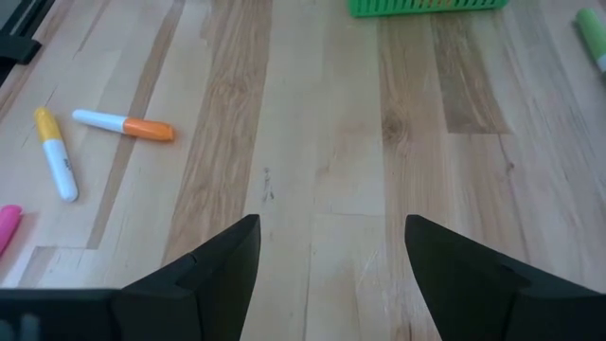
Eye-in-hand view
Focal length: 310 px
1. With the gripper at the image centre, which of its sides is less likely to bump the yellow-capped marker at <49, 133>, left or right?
Right.
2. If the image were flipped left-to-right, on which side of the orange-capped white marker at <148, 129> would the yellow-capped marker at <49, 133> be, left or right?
Right.
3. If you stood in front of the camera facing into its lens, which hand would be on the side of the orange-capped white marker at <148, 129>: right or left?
Right.
